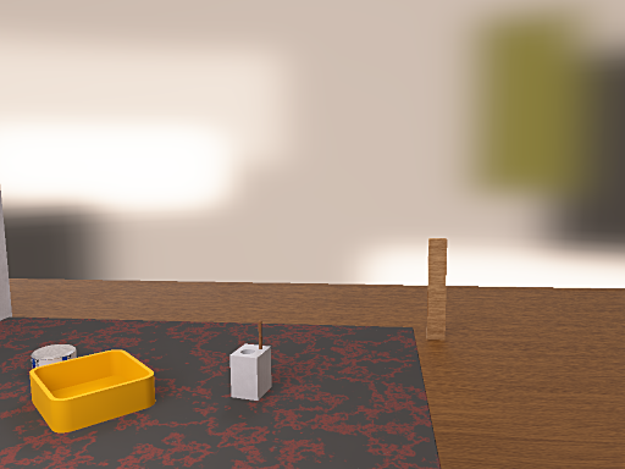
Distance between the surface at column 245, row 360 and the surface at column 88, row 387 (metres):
0.32
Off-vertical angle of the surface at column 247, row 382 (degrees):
0
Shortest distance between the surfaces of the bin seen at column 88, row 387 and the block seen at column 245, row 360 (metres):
0.13
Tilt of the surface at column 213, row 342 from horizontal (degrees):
0
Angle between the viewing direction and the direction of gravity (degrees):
82
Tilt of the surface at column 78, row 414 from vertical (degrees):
0
